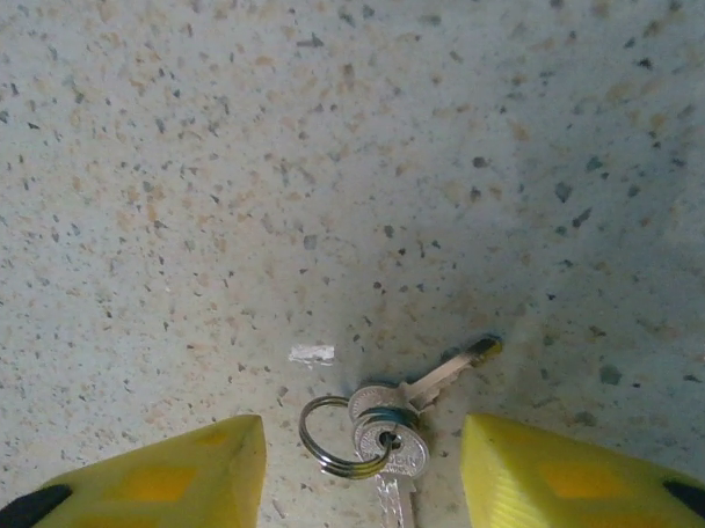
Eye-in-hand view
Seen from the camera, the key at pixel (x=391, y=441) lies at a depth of 10.0 centimeters.
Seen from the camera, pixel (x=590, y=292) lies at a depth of 7.7 centimeters.
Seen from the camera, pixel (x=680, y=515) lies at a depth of 5.5 centimeters.
